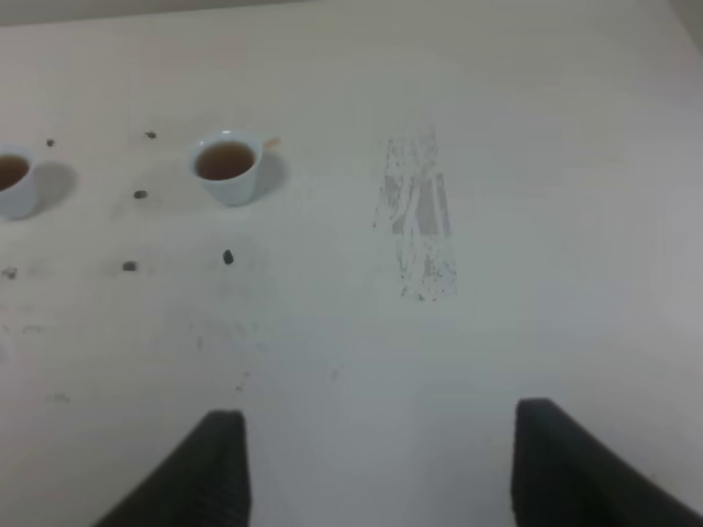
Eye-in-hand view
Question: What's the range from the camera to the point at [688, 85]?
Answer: Around 551 mm.

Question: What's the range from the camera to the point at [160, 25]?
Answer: Around 665 mm.

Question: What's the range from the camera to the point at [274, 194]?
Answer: Around 503 mm.

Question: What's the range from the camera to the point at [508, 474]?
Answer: Around 353 mm.

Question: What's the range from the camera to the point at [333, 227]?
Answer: Around 477 mm.

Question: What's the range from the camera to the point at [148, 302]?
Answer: Around 447 mm.

